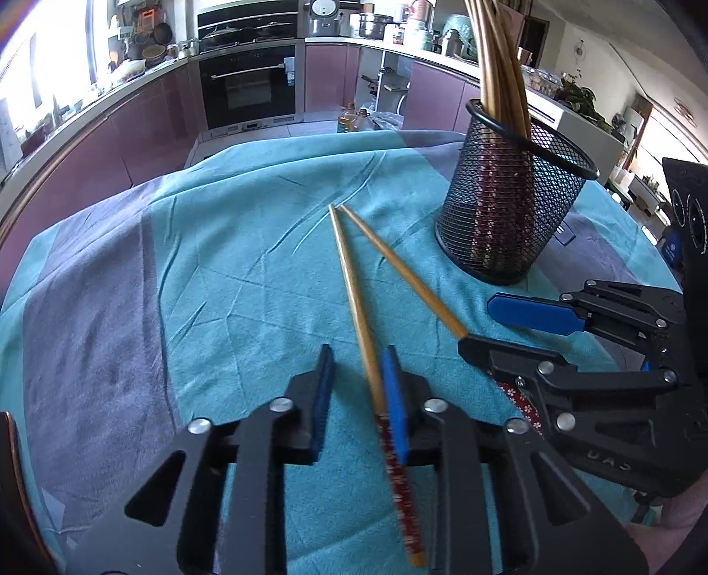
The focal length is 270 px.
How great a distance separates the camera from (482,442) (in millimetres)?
65

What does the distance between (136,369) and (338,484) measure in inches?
4.49

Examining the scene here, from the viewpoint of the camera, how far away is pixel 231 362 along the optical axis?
0.115 metres

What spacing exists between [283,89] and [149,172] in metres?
1.347

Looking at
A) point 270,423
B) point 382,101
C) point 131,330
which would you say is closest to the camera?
point 270,423

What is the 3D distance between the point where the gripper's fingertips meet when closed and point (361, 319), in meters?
0.019

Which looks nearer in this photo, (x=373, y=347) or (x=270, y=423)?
(x=270, y=423)

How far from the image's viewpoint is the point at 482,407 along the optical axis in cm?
11.2

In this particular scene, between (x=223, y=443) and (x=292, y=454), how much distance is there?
21mm

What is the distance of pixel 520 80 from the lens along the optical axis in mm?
113

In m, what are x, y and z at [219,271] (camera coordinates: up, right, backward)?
(0.008, -0.080, -0.144)

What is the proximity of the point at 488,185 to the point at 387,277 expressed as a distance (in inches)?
2.99

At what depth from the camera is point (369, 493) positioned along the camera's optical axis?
0.087m

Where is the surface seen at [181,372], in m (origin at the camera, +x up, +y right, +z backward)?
(-0.042, -0.085, -0.107)

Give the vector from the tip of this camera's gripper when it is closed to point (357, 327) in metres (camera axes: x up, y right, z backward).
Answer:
(0.015, 0.000, -0.002)

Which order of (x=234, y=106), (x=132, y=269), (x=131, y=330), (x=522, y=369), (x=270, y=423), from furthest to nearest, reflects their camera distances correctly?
1. (x=234, y=106)
2. (x=132, y=269)
3. (x=131, y=330)
4. (x=522, y=369)
5. (x=270, y=423)

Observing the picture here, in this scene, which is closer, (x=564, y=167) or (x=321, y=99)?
(x=564, y=167)

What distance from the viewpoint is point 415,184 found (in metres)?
0.214

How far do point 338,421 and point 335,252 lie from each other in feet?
0.314

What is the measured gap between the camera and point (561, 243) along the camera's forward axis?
195mm

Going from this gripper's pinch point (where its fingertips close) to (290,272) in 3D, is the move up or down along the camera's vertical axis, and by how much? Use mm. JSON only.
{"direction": "up", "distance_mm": 42}

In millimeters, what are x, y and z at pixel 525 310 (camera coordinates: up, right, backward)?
(-13, 91, -127)

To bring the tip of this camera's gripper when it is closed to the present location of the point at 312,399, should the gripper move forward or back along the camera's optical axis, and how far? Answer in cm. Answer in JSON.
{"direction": "back", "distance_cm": 4.6}

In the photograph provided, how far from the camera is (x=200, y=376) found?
0.355 feet

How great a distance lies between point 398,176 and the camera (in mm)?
217

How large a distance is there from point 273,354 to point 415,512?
0.095 meters

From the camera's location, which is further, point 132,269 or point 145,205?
point 145,205
